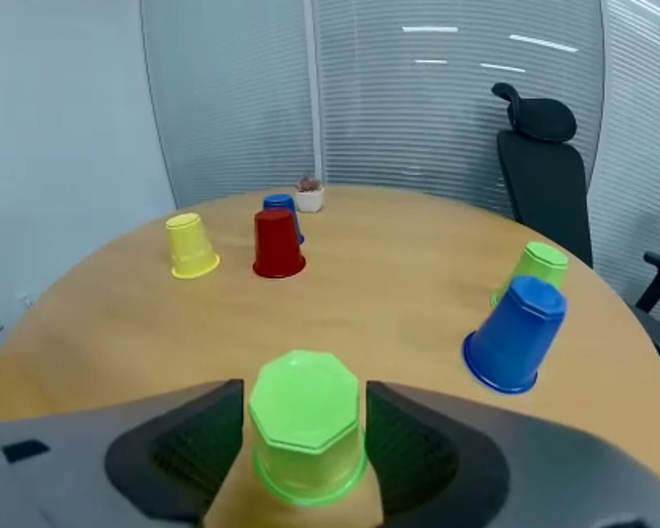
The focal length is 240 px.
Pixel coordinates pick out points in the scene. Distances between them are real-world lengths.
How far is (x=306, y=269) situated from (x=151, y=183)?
62.77 inches

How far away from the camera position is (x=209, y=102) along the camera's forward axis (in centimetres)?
100.9

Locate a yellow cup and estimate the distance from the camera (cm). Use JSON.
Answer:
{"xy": [191, 244], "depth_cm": 29.4}

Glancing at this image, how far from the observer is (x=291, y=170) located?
1078 mm

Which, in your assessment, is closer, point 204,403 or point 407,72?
point 204,403

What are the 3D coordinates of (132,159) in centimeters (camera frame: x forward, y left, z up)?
(113.6, 122.1, 66.8)

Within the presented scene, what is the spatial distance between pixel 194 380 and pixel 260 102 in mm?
1163

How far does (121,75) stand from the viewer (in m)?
0.89

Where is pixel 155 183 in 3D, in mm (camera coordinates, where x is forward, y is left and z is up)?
(1311, 1162, 550)

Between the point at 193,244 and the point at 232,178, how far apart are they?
1.07 meters

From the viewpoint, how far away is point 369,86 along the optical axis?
0.79 m

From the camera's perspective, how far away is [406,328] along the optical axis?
0.23 meters

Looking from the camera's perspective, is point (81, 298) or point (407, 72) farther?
point (407, 72)

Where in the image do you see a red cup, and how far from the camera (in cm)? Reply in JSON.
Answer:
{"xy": [279, 244], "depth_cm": 29.6}

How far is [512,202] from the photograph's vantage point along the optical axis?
1.669 ft

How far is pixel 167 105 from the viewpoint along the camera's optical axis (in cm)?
108.6

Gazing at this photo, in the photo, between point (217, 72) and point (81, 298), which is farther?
point (217, 72)

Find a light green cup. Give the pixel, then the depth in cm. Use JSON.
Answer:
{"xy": [306, 427], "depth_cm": 9.5}

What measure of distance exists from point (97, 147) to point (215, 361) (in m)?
1.64

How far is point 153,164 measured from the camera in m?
1.26
